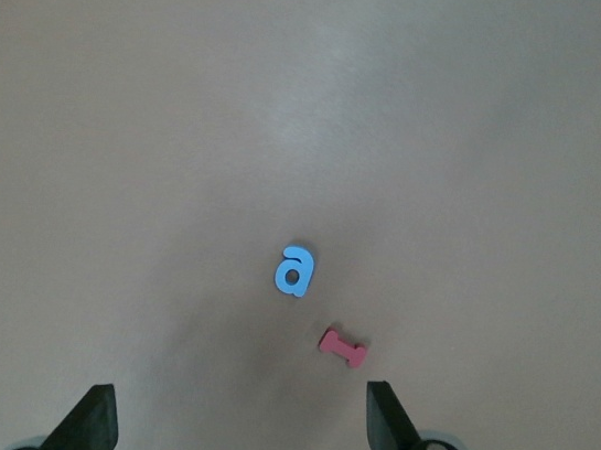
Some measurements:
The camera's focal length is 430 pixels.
(1) How much jaw opening does the blue letter require (inches)?
Solution: 0.9 inches
(2) Next: overall length of the blue letter. [inches]
Solution: 1.3 inches
(3) Find the distance between the blue letter and the camera. [inches]
Solution: 11.7 inches
